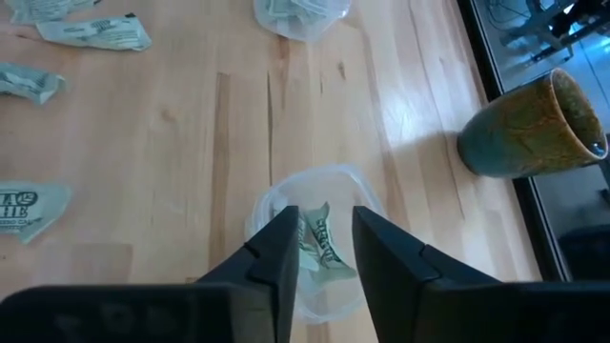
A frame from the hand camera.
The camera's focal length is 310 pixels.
Depth ordering question: the packet at x=322, y=246 in front of point x=458, y=138 relative to the camera? Write 1 for yes and 0 for no. 1
Depth ordering question: point x=321, y=32 in front of point x=573, y=188 relative to the camera? Write 1 for yes and 0 for no. 1
Depth ordering question: point x=268, y=71 in front of point x=560, y=224 relative to the camera? Write 1 for yes and 0 for no. 1
Depth ordering question: point x=518, y=66 in front of point x=52, y=171 relative to the camera? Write 1 for yes and 0 for no. 0
Between point x=573, y=188 and point x=560, y=224, what's the distance in inches? 20.2 inches
